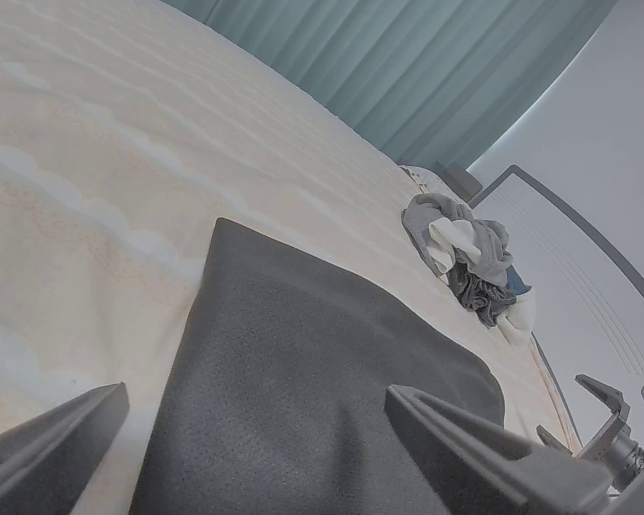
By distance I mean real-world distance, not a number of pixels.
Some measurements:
Now find how far the point at (430,86) is from the point at (354,212).
Best guess: 4.9ft.

camera to the point at (354,212) distance pls
The camera is 1.2ft from the point at (354,212).

How far is the point at (17,413) to the point at (307,58)?
Somewhere around 5.5ft.

Nearer to camera: the point at (17,413), or the point at (498,161)?
It's the point at (17,413).

Distance between the point at (498,161) and the point at (441,38) please
I get 2.4ft.

